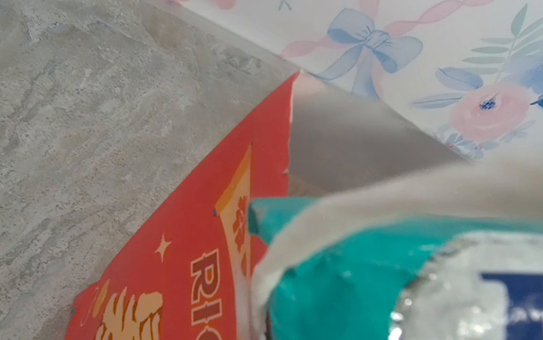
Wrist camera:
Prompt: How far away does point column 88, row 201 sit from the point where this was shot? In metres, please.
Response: approx. 0.350 m

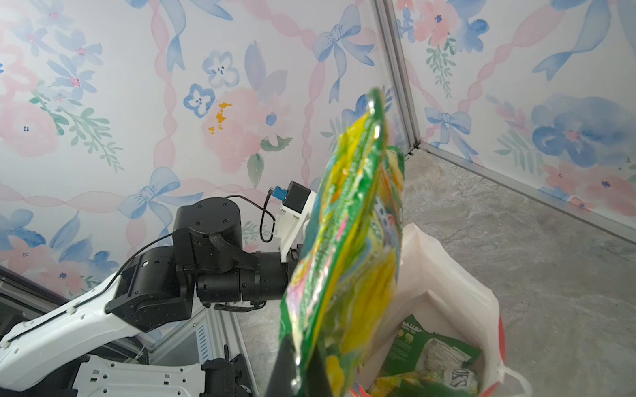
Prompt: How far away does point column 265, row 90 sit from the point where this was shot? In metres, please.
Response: approx. 0.614 m

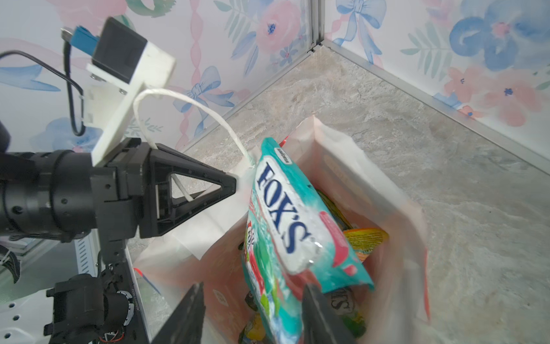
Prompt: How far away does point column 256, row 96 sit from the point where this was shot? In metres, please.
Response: approx. 0.608 m

